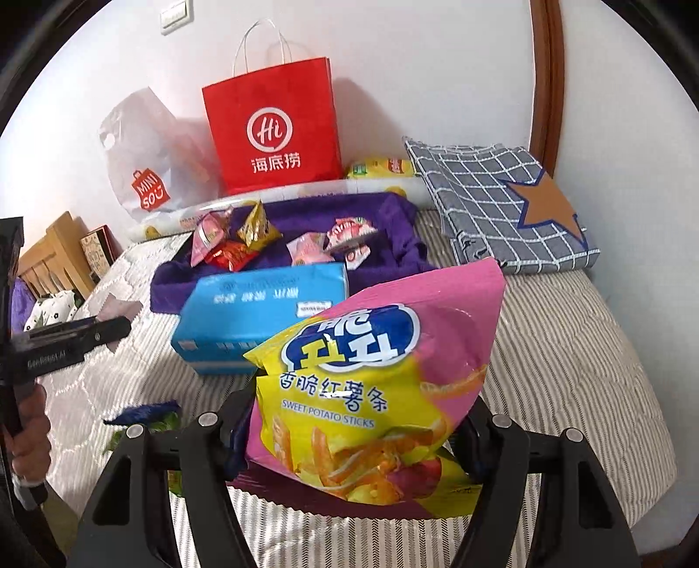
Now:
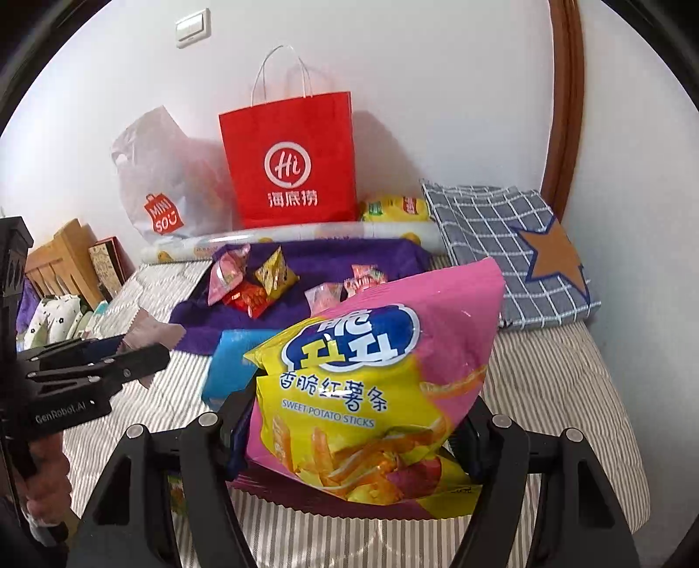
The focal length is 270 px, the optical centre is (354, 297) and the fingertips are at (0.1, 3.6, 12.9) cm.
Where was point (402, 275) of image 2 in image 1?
[387, 225]
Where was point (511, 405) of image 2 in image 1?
[514, 348]
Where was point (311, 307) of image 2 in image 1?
[292, 256]
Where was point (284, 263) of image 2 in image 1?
[265, 216]
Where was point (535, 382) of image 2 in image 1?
[538, 325]
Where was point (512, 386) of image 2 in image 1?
[513, 327]
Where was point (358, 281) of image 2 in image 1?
[340, 226]
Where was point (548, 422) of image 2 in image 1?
[558, 365]
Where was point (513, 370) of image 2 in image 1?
[512, 312]
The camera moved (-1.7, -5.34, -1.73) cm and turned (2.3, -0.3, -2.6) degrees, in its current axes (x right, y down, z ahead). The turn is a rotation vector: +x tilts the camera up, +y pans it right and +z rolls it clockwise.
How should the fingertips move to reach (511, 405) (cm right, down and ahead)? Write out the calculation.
In image 1: (514, 348)
Lens distortion: too large to triangulate
Depth by eye ≈ 24.2 cm
Right of the camera ≈ 17.2 cm
Down from the camera ≈ 11.9 cm
From the fingertips = (right, down, depth) − fingertips = (17.2, 11.9, 24.2) − (0.1, 3.6, 12.9) = (17.1, 8.3, 11.3) cm
If I closed now, would that point be between the fingertips? no
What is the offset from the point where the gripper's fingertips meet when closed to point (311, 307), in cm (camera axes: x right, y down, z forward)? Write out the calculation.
In image 1: (292, 256)
Lens distortion: small
With the camera's turn undone = (292, 256) rotated by (-2.3, 0.3, 2.6) degrees = (295, 264)
Disparity in y = 264 − 307 = -43 px
Pixels from centre = 264 − 297 = -33 px
Depth = (focal length × move down − pixels from centre × move ahead) ÷ disparity = (270 × (-5.34) − (-33) × (-1.73)) ÷ (-43) = (-1441.8 − 57.09) ÷ (-43) = -1498.89 ÷ (-43) = 34.9 cm
Right of the camera = (x − centre x) × depth ÷ focal length = (311 − 354) × 34.9 ÷ 270 = -5.6 cm
Down from the camera = (y − centre y) × depth ÷ focal length = (307 − 297) × 34.9 ÷ 270 = 1.3 cm
From the fingertips = (right, down, depth) − fingertips = (-5.6, 1.3, 34.9) − (0.1, 3.6, 12.9) = (-5.7, -2.3, 22.0) cm
If I closed now, would that point be between the fingertips? no
